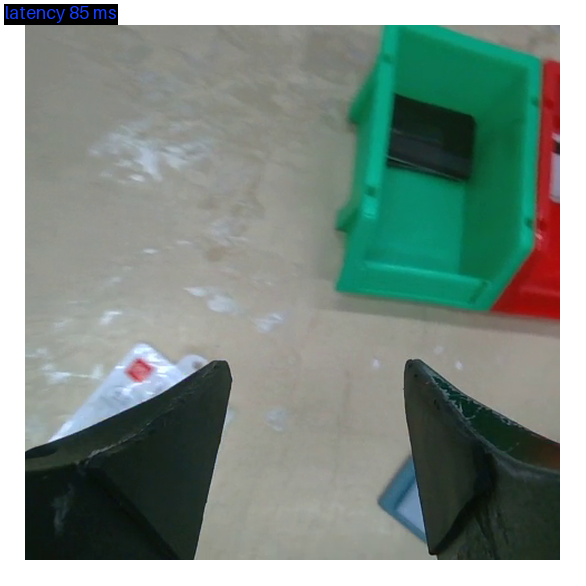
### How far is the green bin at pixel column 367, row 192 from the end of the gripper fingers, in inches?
5.9in

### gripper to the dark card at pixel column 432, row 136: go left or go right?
right

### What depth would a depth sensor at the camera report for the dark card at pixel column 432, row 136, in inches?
13.8in

